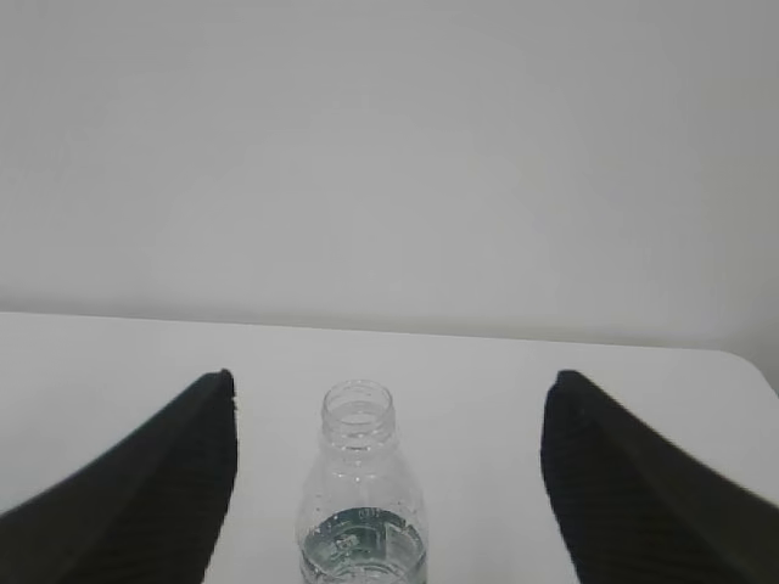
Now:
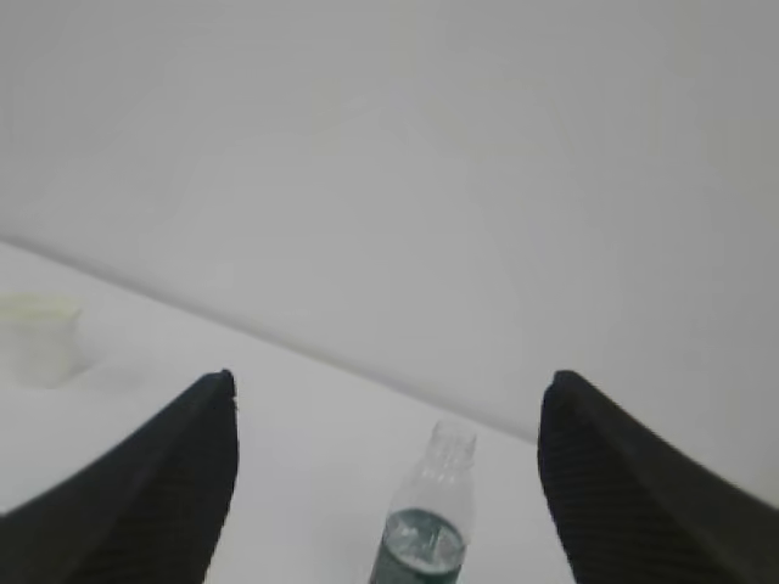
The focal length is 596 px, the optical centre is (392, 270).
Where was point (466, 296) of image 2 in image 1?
[343, 180]
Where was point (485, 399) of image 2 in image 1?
[406, 298]
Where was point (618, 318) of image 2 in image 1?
[537, 147]
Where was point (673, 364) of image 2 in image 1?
[614, 184]
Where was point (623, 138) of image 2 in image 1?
out of view
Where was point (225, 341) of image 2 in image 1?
[55, 335]
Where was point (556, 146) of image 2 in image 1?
out of view
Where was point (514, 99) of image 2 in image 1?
out of view
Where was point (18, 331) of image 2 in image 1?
out of view
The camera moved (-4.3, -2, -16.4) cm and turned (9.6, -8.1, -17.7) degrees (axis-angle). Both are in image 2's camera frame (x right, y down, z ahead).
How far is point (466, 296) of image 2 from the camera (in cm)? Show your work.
Same point in image 1: (343, 180)
Lens distortion: small
Corrected for the turn = (343, 180) rotated by (-9.6, 8.1, 17.7) degrees = (440, 282)
Parallax in x = 440 − 466 = -26 px
Pixels from centre = 440 − 392 = 48 px
Depth = (focal length × move right − pixels from centre × move ahead) ÷ parallax = (596 × (-4.3) − 48 × (-16.4)) ÷ (-26) = (-2562.8 − (-787.2)) ÷ (-26) = -1775.6 ÷ (-26) = 68.3 cm
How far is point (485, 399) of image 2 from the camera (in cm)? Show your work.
Same point in image 1: (406, 298)
Lens distortion: small
Corrected for the turn = (406, 298) rotated by (-9.6, 8.1, 17.7) degrees = (466, 416)
Parallax in x = 466 − 485 = -19 px
Pixels from centre = 466 − 392 = 74 px
Depth = (focal length × move right − pixels from centre × move ahead) ÷ parallax = (596 × (-4.3) − 74 × (-16.4)) ÷ (-19) = (-2562.8 − (-1213.6)) ÷ (-19) = -1349.2 ÷ (-19) = 71.0 cm
